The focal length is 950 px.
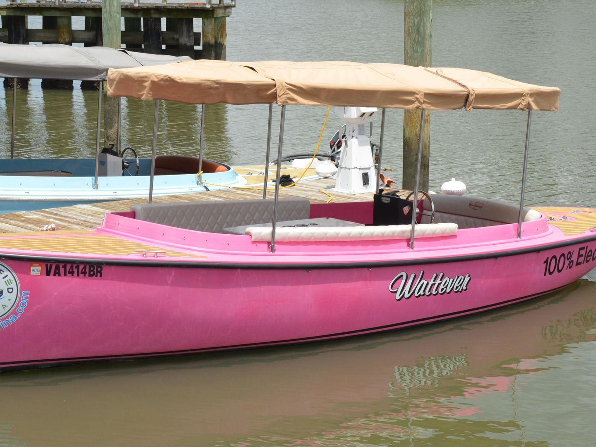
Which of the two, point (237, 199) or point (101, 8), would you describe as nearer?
point (237, 199)

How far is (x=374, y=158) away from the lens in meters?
14.1

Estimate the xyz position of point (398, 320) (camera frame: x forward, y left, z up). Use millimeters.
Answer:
(8785, -935, -899)

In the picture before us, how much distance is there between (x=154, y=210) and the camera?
851cm

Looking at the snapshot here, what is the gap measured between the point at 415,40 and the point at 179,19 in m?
17.8

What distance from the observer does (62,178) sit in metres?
11.4

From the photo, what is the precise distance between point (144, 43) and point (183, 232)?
829 inches

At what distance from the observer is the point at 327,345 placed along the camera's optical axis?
8.59 m

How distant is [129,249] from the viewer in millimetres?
7570

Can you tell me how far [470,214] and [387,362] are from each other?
2376mm

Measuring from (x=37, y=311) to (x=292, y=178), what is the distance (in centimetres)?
633

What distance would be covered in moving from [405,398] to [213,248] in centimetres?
198

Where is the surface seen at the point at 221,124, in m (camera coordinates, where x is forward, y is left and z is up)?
(22.69, 1.84, 2.37)

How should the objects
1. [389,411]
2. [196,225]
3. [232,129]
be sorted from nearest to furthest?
[389,411], [196,225], [232,129]

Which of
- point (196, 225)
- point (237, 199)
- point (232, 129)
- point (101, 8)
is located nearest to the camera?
point (196, 225)

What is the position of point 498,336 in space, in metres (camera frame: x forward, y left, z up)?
(9.06, -1.92, -1.08)

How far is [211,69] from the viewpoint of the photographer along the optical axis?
26.0 ft

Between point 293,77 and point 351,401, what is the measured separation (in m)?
2.67

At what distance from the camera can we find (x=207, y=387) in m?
7.64

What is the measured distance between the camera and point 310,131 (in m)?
20.8

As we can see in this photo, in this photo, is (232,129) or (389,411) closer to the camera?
(389,411)

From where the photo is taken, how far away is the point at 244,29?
50.3 metres

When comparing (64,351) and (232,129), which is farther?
(232,129)
